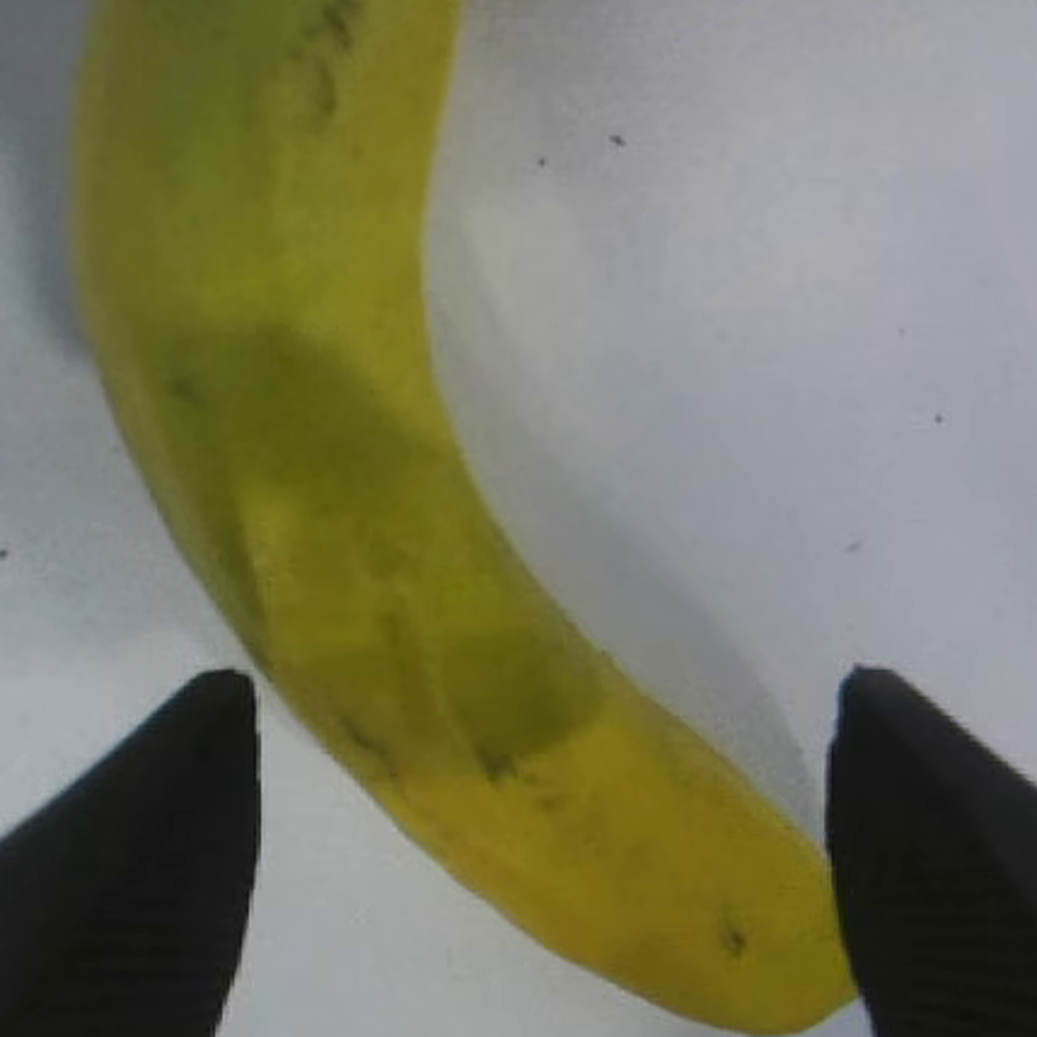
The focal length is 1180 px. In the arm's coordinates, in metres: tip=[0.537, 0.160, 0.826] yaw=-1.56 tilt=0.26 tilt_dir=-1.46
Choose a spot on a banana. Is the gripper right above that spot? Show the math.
Banana: pixel (264, 83)
Going straight down, the gripper lands at: (522, 700)
Error right in the picture ~ -0.023 m
Error up in the picture ~ 0.065 m
Picture right, in the arm's axes = (cos(yaw), sin(yaw)) = (cos(-1.56), sin(-1.56)) = (0.011, -1.000)
Picture up, in the arm's axes = (-sin(yaw), cos(yaw)) = (1.000, 0.011)
Move = error right * picture right + error up * picture up = -0.023 * (0.011, -1.000) + 0.065 * (1.000, 0.011) = (0.065, 0.024) m
Target = tip + move = (0.537, 0.160) + (0.065, 0.024) = (0.602, 0.184) m
Distance to move = sqrt(0.065**2 + 0.024**2) = 0.069 m
Lined up (within 0.02 m)? 0.069 >= 0.02, so no
